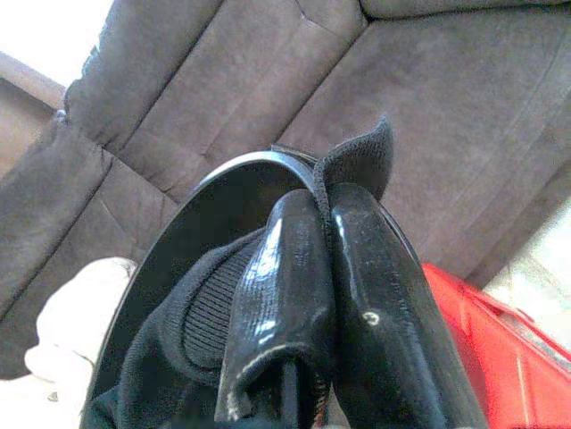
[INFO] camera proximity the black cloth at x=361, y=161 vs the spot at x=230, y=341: the spot at x=230, y=341
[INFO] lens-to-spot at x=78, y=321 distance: 678 millimeters
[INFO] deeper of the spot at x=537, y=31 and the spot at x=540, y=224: the spot at x=540, y=224
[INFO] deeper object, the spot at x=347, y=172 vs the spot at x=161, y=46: the spot at x=161, y=46
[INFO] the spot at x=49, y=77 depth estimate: 1081 millimeters
